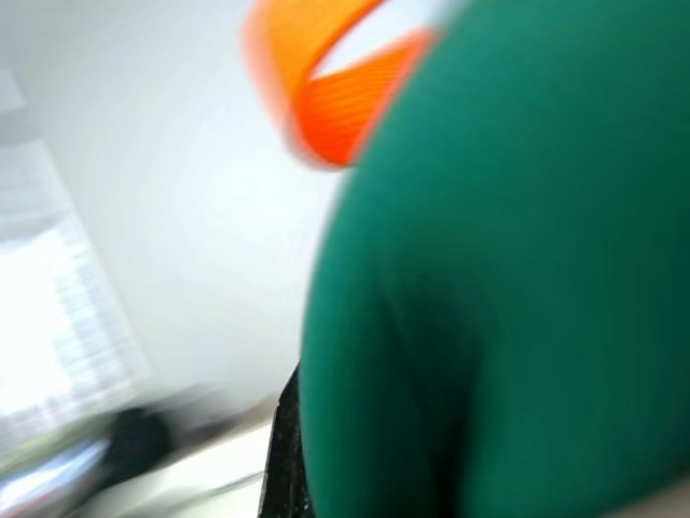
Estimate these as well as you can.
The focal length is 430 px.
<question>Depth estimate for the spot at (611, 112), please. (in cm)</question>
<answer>Approximately 7.3 centimetres</answer>
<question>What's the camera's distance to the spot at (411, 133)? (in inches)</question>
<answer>Approximately 2.8 inches</answer>
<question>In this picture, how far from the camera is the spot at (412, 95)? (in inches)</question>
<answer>Approximately 2.9 inches</answer>
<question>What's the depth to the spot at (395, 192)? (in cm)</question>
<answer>Approximately 6.6 centimetres</answer>
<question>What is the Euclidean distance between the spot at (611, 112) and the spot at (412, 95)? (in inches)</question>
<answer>Approximately 1.4 inches</answer>
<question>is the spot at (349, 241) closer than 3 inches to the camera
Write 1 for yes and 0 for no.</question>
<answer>1</answer>
